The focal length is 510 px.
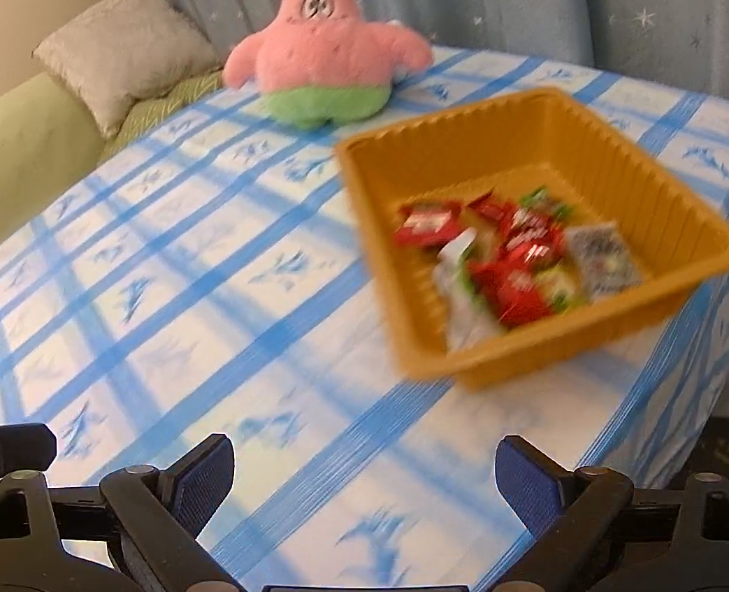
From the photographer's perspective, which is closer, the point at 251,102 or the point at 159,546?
the point at 159,546

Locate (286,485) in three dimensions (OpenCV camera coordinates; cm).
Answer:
(-4.6, 11.0, 28.9)

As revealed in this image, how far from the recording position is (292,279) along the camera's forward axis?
1.405 ft

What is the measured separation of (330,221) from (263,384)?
0.18 metres

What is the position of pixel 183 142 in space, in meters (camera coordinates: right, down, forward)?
(-0.269, -0.231, 0.724)

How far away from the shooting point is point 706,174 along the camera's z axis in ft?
1.29

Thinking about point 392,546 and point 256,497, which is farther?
point 256,497

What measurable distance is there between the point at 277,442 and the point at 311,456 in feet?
0.09

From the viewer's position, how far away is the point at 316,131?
62.1 cm

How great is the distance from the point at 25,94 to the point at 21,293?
1077 millimetres

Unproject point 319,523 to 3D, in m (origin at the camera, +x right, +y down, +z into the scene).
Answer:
(-0.025, 0.124, 0.266)

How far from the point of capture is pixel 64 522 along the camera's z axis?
0.254 ft

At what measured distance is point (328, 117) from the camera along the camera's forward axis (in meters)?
0.60

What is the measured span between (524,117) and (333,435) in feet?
1.05

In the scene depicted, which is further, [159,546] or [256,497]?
[256,497]

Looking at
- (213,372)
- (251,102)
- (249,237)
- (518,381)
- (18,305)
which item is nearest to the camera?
(518,381)

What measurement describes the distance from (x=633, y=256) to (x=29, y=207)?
1514mm

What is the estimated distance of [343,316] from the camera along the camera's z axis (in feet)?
1.25

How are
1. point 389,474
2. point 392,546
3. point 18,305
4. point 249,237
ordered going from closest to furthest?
point 392,546
point 389,474
point 249,237
point 18,305

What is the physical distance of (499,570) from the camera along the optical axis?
0.22m

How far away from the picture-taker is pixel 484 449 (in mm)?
276

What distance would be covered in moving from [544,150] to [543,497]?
1.340 feet

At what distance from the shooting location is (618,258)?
1.036ft
